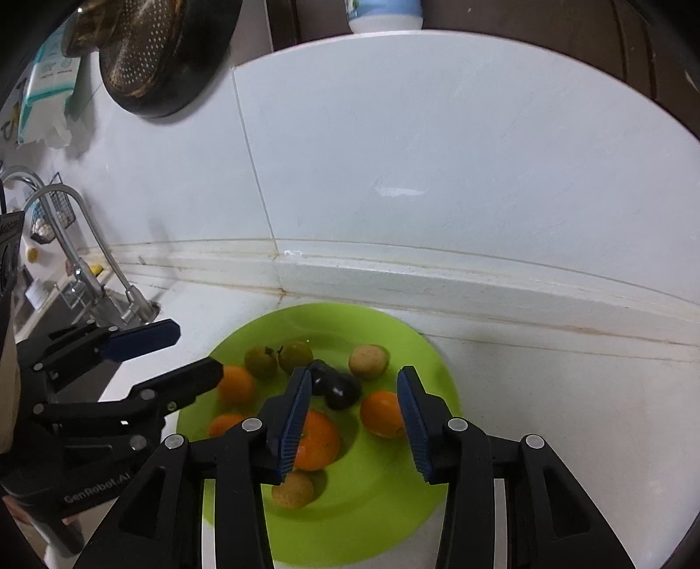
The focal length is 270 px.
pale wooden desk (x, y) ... not in the image
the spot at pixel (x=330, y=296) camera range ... 28 cm
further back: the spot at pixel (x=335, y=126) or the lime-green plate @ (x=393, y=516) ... the spot at pixel (x=335, y=126)
